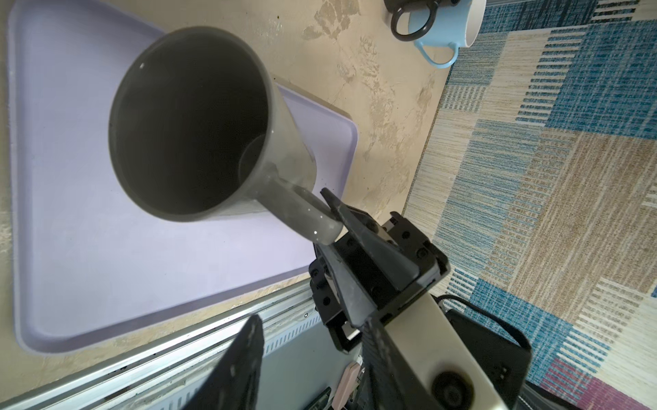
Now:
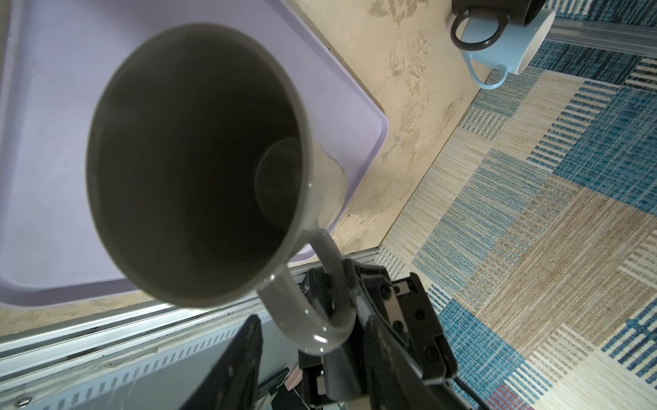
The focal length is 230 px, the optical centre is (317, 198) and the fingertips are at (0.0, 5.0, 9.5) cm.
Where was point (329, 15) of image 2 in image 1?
[265, 52]
